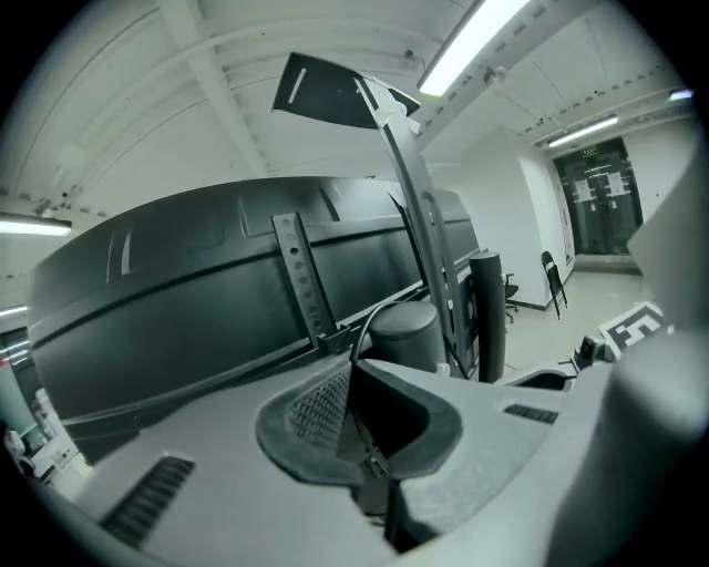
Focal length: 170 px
From where the picture was taken, the spot at x=492, y=215 is about 2357 mm away.
From the look of it, the spot at x=296, y=255 is 167 mm from the camera.
Of the spot at x=370, y=290 and the spot at x=410, y=184, the more distant from the viewpoint is the spot at x=370, y=290.
